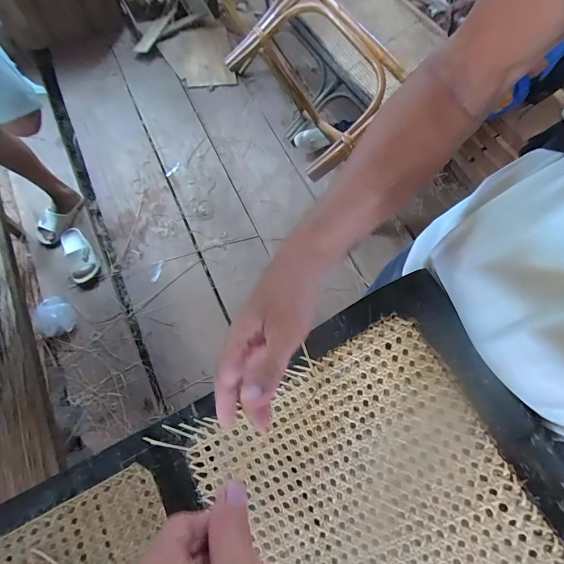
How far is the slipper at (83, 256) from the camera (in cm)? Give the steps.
Opposite edges: (66, 231), (91, 280)
Real size across the view: about 21.3 cm
Size in pixels = sqrt((91 - 66)^2 + (280 - 231)^2) = 55 px
Focal length: about 340 px
Distance = focal length * real size / size in pixels = 340 * 21.3 / 55 = 131.7 cm
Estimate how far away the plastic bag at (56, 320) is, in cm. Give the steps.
Opposite edges: (32, 317), (76, 317)
Real size across the view: about 15.7 cm
Size in pixels = 76 - 32 = 44 px
Distance = focal length * real size / size in pixels = 340 * 15.7 / 44 = 121.3 cm
